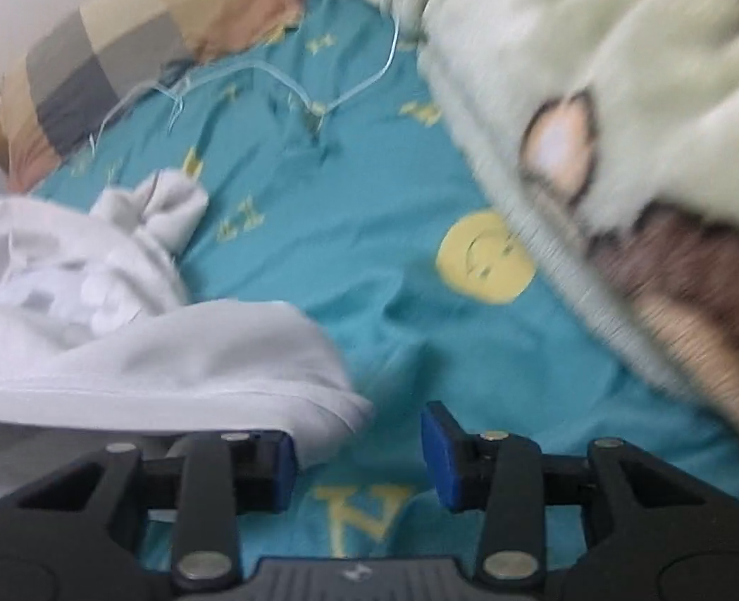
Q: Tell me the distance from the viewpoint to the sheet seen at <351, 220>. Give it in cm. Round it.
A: 38 cm
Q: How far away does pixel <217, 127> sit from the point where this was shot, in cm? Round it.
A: 62 cm
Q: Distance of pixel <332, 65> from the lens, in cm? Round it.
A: 62 cm
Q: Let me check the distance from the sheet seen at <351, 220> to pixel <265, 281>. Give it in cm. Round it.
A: 8 cm
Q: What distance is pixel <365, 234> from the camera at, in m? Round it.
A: 0.37 m
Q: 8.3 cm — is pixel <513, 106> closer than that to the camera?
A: nope
